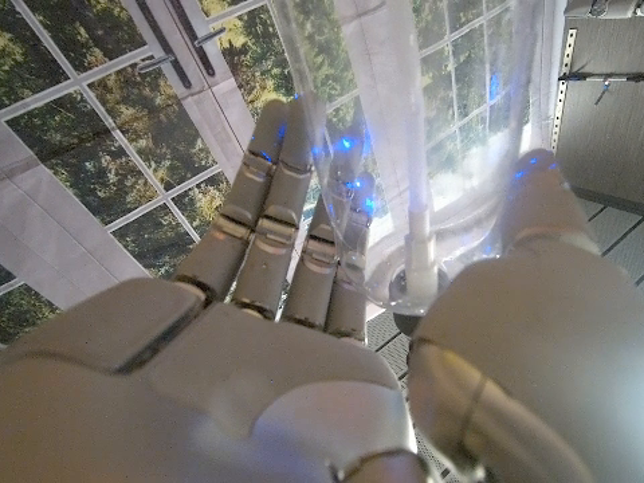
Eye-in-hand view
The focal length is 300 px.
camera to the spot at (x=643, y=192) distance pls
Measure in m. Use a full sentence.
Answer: The camera sees the spot at (x=643, y=192) at a depth of 1.589 m.
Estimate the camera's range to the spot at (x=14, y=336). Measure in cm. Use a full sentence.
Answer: The spot at (x=14, y=336) lies at roughly 59.7 cm from the camera.
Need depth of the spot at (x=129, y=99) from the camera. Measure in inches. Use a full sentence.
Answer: Seen from the camera, the spot at (x=129, y=99) lies at a depth of 20.7 in.
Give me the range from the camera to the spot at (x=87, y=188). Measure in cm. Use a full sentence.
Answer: The z-distance from the camera to the spot at (x=87, y=188) is 55.0 cm.
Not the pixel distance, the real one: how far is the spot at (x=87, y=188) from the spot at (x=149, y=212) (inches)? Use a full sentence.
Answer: The vector from the spot at (x=87, y=188) to the spot at (x=149, y=212) has a length of 3.8 in.
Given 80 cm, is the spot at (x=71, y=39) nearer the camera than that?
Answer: yes
